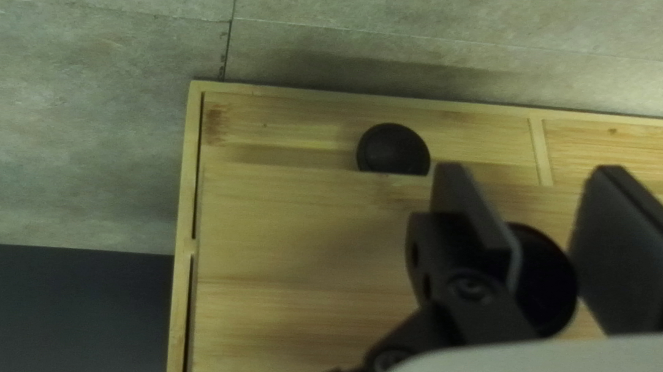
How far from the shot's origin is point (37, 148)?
0.35m

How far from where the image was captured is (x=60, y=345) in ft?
1.65

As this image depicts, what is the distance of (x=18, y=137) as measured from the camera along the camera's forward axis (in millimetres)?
344

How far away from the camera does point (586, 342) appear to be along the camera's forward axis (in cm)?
8.5

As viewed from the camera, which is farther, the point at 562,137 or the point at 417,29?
the point at 562,137

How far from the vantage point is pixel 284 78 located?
0.30 metres

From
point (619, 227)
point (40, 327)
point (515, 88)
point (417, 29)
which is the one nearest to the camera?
point (619, 227)

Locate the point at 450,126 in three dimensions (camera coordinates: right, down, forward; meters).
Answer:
(0.054, -0.027, 0.308)

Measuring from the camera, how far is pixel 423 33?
27.6cm

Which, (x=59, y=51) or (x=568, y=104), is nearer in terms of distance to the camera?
(x=59, y=51)

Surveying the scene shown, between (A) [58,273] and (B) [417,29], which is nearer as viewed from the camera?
(B) [417,29]

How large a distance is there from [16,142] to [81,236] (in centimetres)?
15.4

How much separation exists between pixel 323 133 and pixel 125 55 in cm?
9.4

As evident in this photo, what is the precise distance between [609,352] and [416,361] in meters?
0.02

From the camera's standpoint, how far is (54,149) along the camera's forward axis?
1.175 feet

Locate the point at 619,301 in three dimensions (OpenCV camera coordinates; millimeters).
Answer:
(61, 25, 146)

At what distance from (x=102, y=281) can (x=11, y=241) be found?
0.08 meters

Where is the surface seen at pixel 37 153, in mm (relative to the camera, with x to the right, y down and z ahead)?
(-169, -19, 362)

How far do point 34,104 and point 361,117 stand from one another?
6.39 inches

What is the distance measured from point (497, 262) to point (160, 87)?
0.721ft

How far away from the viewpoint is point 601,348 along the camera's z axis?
85mm

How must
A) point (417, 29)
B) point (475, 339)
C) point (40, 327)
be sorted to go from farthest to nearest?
point (40, 327) > point (417, 29) > point (475, 339)

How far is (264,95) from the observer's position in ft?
0.96
